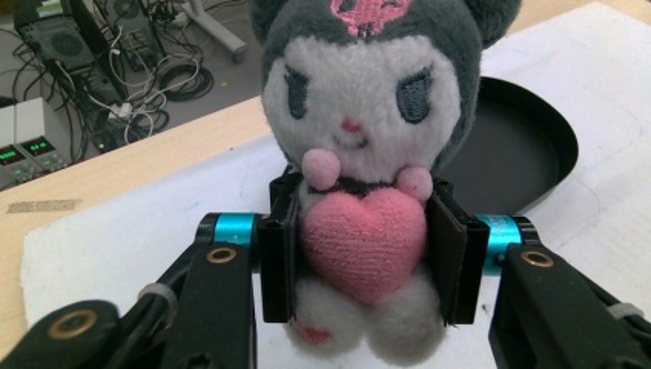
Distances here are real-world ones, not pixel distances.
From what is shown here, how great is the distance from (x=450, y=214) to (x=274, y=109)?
1.84 inches

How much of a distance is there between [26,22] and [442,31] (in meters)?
1.41

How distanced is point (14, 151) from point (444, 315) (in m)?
1.41

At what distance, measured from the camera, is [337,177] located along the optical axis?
0.229 feet

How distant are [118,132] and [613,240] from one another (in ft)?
4.72

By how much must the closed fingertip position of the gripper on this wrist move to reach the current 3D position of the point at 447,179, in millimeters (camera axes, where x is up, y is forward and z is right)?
(13, 205, 107)

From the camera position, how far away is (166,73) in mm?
1471

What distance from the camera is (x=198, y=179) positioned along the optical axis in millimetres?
320

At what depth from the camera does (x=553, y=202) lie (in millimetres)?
303

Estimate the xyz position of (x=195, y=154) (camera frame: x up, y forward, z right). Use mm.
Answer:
(33, 362, -141)

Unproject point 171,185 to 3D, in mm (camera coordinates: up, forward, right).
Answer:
(-1, 316, -147)

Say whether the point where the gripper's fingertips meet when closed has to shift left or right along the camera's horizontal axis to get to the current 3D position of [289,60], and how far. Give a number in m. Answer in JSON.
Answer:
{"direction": "left", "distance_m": 0.017}

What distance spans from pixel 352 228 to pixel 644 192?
377mm

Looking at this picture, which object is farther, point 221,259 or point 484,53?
point 484,53

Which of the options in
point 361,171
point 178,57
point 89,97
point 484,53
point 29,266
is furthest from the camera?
point 178,57

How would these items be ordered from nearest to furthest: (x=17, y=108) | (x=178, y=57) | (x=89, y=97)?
(x=17, y=108) → (x=89, y=97) → (x=178, y=57)

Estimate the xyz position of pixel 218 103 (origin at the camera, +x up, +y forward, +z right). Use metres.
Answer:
(0.332, 1.367, -0.439)

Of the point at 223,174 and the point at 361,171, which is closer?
the point at 361,171

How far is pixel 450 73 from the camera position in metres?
0.06

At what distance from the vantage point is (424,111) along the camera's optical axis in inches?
2.47

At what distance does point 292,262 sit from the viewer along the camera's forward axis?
7.7cm

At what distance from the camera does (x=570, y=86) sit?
395mm

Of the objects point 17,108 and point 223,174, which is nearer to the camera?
point 223,174

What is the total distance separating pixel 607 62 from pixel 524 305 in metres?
0.52

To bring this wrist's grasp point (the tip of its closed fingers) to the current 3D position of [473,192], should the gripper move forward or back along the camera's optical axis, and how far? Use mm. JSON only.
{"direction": "forward", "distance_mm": 196}

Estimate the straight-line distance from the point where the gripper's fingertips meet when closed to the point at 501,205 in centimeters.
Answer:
24.1

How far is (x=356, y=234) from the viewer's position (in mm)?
70
